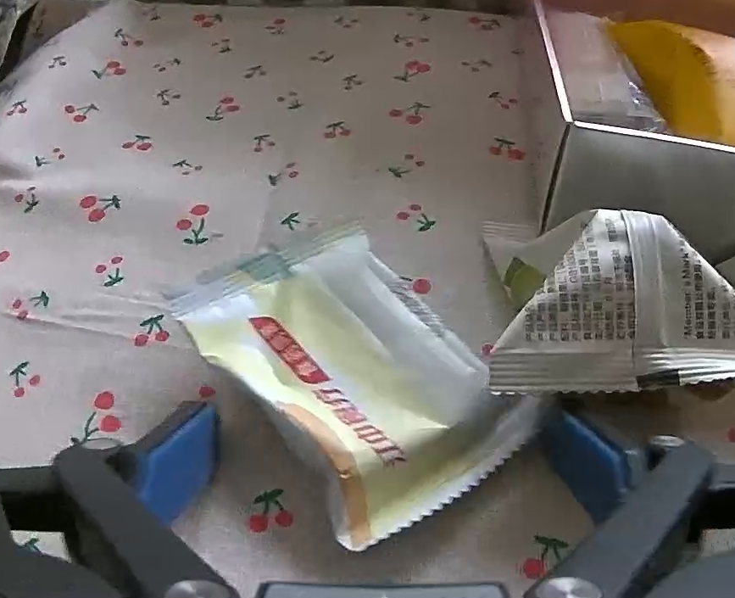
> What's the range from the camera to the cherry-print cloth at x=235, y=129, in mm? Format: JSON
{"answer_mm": 254}
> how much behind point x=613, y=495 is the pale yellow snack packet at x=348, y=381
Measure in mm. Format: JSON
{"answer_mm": 36}
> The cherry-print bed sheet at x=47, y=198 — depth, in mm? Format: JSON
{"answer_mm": 222}
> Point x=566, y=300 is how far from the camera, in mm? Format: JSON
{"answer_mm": 141}
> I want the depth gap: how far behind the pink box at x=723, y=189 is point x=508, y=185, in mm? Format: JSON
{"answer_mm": 56}
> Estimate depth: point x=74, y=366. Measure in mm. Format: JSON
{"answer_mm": 172}
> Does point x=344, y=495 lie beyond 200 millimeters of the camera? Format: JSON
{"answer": false}
